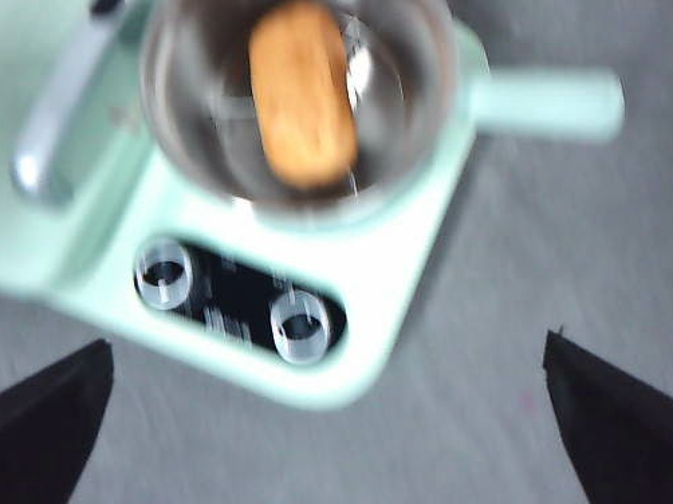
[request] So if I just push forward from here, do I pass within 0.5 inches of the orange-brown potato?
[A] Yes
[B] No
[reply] [B] No
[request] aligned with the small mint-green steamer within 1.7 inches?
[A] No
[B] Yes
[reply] [A] No
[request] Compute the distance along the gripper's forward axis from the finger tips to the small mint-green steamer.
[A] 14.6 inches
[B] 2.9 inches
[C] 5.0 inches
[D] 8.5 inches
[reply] [D] 8.5 inches
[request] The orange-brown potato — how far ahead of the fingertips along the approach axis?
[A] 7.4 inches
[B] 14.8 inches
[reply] [A] 7.4 inches
